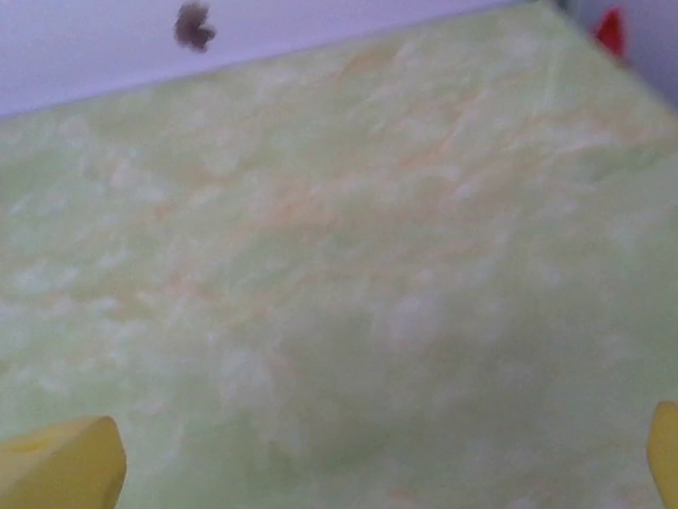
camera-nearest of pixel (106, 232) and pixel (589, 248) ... pixel (589, 248)
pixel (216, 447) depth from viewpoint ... 0.222 m
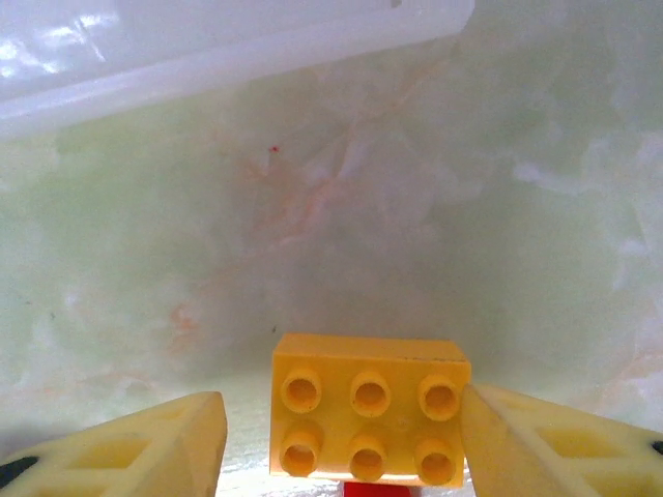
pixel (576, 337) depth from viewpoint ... 0.113 m
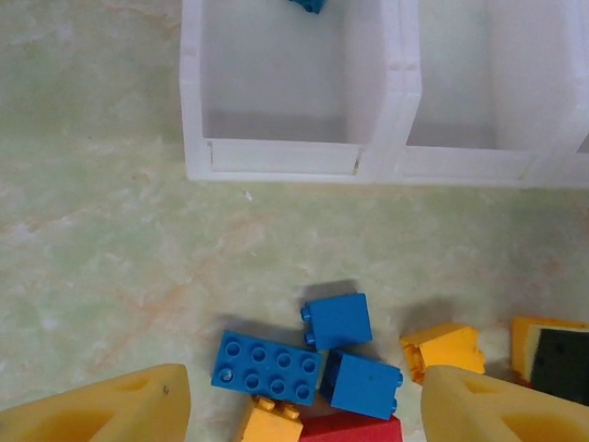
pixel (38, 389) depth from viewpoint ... 0.257 m
